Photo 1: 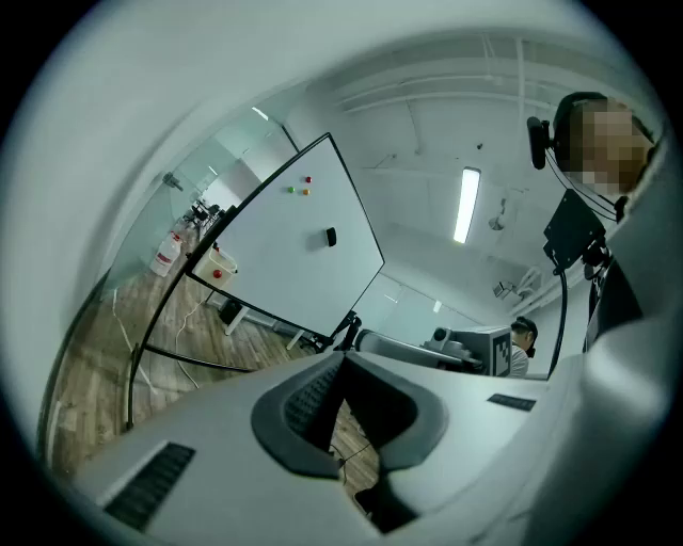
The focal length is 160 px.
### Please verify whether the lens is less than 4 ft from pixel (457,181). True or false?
false

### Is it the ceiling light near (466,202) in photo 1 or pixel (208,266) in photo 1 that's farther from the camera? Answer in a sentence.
The ceiling light near (466,202) in photo 1 is deeper.

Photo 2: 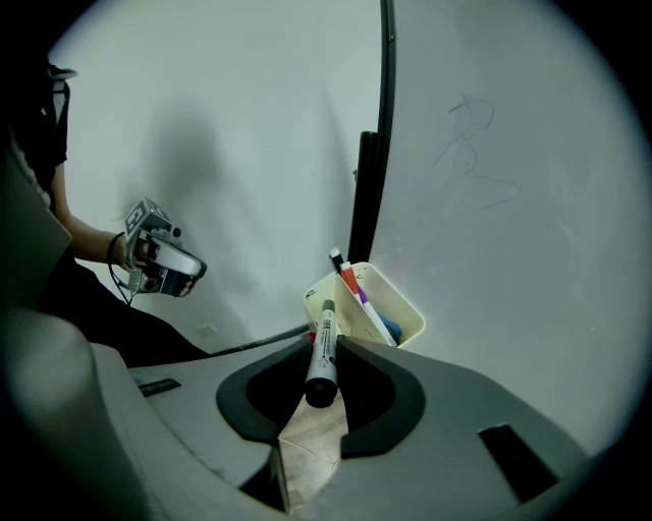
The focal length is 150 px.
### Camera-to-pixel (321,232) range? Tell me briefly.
2 ft from the camera.

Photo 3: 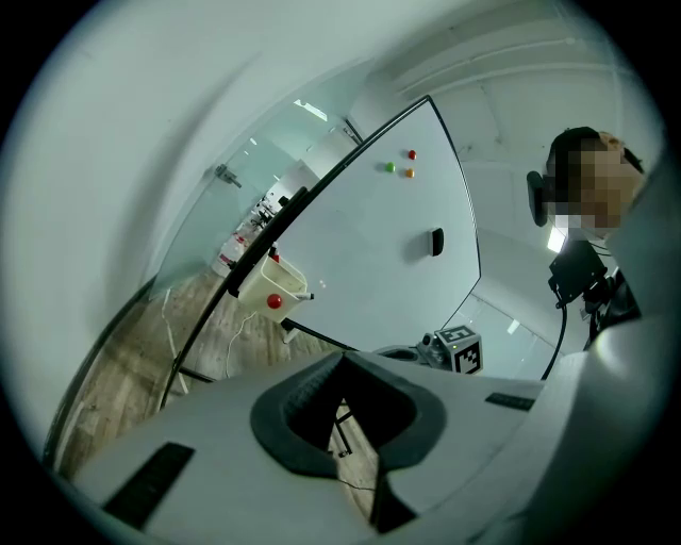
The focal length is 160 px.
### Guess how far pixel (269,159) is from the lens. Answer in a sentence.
The camera is 3 ft from pixel (269,159).

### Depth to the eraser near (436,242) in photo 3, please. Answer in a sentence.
I'd say 2 ft.

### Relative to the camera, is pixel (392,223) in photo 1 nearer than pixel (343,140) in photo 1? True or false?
false

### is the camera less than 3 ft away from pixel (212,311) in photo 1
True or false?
false

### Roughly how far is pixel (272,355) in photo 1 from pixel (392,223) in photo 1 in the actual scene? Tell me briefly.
Straight line: 13 ft.

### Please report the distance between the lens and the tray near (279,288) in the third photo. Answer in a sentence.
The depth is 1 ft.

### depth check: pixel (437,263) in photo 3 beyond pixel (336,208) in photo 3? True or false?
true

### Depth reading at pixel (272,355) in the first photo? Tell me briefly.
7 ft, roughly.

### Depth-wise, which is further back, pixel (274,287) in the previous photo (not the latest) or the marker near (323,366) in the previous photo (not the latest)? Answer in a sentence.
That would be pixel (274,287) in the previous photo (not the latest).

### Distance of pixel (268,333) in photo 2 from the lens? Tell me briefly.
Approximately 3 ft.

